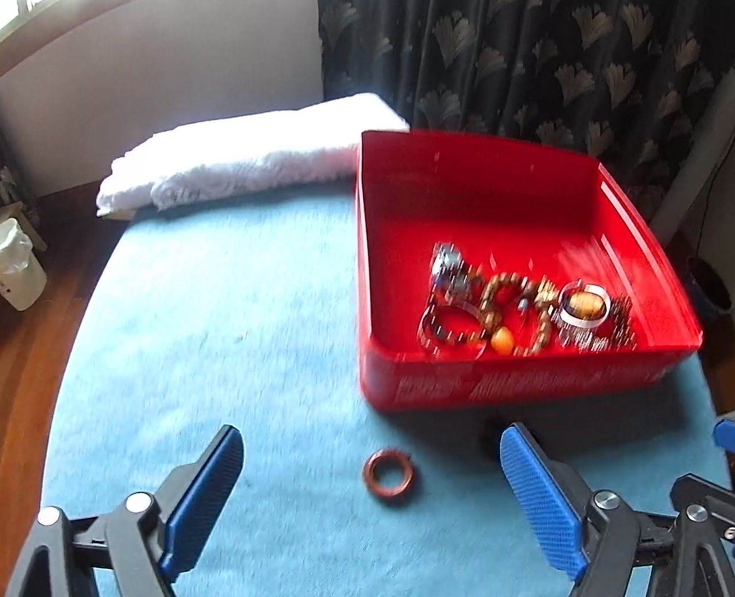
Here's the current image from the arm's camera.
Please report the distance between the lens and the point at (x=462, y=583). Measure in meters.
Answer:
0.15 m
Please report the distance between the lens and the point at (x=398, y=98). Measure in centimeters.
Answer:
80 cm
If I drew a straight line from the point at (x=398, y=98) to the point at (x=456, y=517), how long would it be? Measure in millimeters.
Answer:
887 mm
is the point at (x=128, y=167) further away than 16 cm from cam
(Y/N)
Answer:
Y
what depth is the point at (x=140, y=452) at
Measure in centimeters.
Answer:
19 cm
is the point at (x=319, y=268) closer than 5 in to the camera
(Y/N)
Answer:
N
